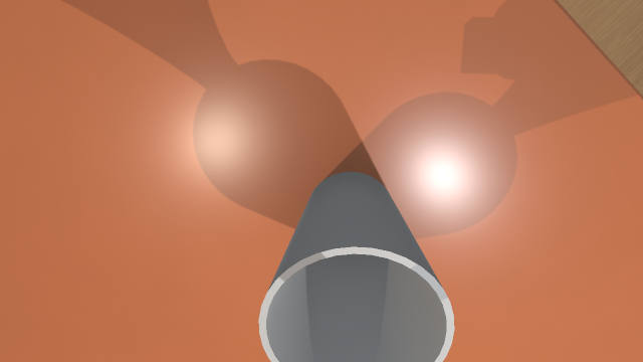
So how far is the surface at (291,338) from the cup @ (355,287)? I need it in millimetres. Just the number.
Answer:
60
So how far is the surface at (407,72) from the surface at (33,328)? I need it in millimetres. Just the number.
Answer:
324
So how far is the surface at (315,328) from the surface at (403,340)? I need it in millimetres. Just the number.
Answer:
43
